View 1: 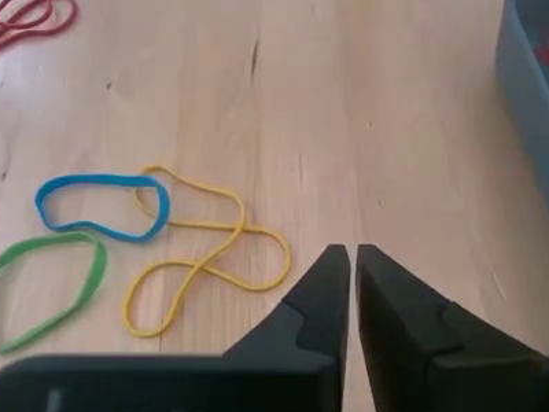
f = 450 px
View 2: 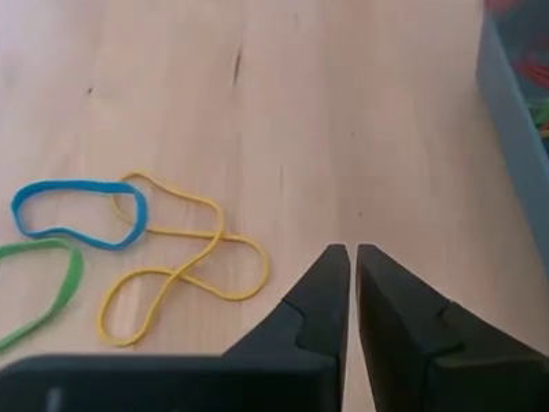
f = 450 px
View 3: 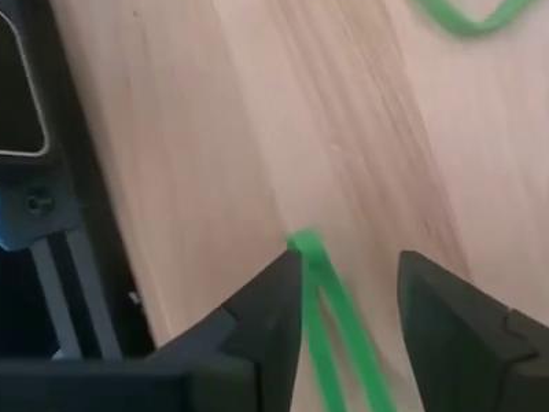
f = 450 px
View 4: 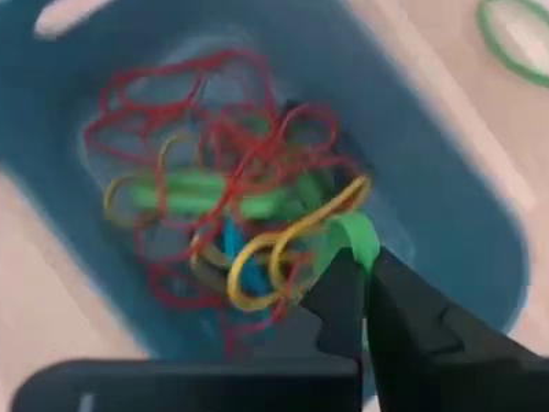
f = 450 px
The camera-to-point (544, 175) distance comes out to twenty-five centimetres.
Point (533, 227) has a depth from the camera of twenty-four centimetres.
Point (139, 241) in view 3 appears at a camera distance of fourteen centimetres.
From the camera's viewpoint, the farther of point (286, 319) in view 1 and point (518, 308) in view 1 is point (518, 308) in view 1.
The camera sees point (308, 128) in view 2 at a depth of twenty-four centimetres.
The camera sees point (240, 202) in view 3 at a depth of thirteen centimetres.
